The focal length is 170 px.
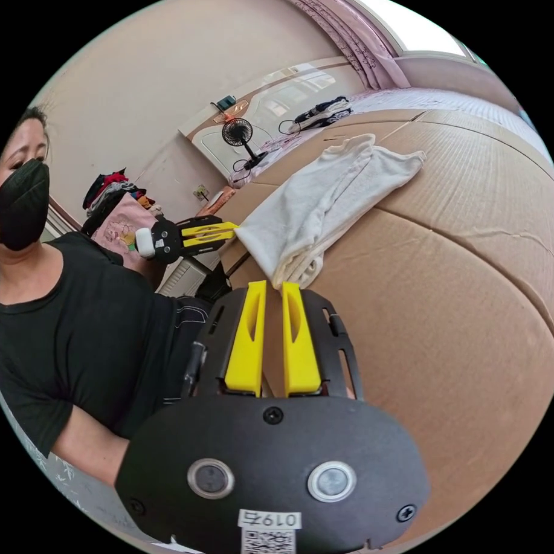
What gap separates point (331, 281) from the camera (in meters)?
0.297

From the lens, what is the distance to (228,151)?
66.80 inches

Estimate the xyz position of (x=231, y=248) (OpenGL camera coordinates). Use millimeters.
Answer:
(-172, 108, -615)

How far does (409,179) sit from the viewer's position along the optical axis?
27.9 centimetres

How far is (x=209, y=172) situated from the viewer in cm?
192.8

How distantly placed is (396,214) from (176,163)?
2.536 metres

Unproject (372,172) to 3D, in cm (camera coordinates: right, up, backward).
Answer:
(24.6, 27.1, -34.9)

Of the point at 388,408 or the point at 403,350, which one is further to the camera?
the point at 403,350

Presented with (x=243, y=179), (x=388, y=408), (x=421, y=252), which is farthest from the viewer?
(x=243, y=179)

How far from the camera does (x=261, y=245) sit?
1.458 feet

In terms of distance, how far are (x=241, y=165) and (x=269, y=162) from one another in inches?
26.51

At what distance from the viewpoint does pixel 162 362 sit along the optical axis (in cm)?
33.6

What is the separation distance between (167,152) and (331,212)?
249.3 cm

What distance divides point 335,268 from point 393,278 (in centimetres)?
10.7

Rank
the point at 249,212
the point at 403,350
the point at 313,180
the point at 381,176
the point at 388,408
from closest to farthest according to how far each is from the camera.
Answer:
the point at 388,408 < the point at 403,350 < the point at 381,176 < the point at 313,180 < the point at 249,212

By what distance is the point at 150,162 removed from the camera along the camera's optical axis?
1.565 m

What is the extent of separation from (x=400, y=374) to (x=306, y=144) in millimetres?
1358

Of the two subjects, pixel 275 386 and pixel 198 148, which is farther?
pixel 198 148

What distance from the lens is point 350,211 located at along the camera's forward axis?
333 mm

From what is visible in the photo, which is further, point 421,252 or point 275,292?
point 275,292

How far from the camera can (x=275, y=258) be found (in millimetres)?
387

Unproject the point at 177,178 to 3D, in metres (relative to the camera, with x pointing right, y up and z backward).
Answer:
(-1.333, 1.351, -1.829)

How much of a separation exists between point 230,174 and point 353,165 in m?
1.888
